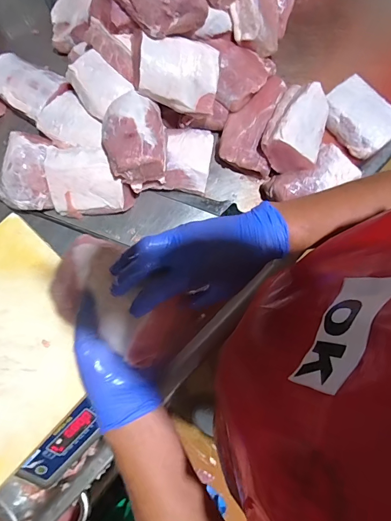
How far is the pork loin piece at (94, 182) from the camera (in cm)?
71.1
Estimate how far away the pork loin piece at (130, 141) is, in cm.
68.8
